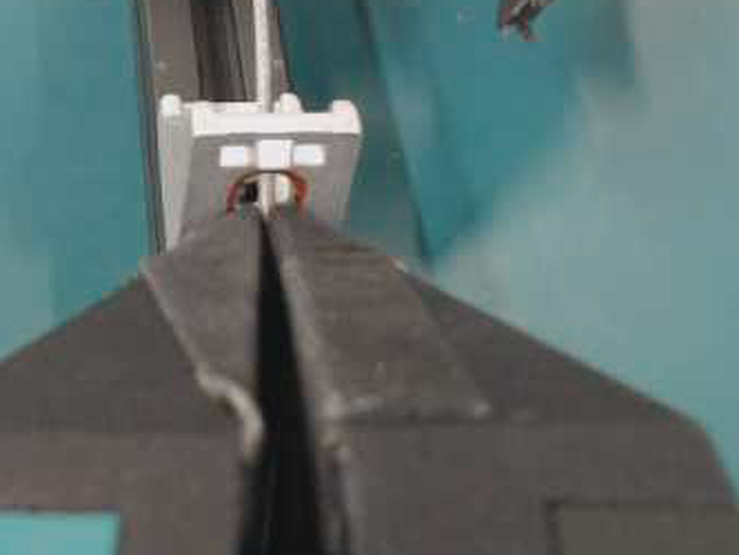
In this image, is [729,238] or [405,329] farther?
[729,238]

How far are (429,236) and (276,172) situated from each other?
2.75 inches

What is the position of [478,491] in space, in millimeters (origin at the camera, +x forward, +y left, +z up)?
(80, -6, -12)

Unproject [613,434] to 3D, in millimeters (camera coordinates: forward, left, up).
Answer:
(85, -14, -9)

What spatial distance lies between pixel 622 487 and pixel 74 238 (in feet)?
0.532

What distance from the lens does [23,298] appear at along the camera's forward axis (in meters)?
0.221

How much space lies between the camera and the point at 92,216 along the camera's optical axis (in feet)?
0.766

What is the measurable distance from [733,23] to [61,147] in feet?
0.448

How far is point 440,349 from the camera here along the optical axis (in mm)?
100

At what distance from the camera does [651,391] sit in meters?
0.231

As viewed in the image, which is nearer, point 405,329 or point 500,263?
point 405,329

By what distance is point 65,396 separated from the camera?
87 millimetres

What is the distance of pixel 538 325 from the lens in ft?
0.773

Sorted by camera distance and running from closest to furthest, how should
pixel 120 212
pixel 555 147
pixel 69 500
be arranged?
pixel 69 500
pixel 120 212
pixel 555 147

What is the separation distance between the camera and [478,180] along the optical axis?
253 millimetres

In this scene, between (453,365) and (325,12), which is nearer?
(453,365)

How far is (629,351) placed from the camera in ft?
0.772

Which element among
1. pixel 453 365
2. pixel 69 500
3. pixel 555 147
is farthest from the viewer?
pixel 555 147

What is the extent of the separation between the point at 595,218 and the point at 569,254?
10 mm

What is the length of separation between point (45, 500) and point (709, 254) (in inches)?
7.53

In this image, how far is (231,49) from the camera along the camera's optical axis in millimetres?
207

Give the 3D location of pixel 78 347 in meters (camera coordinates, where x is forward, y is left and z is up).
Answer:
(0.099, 0.020, -0.005)

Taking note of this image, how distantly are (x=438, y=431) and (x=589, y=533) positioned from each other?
1.1 cm
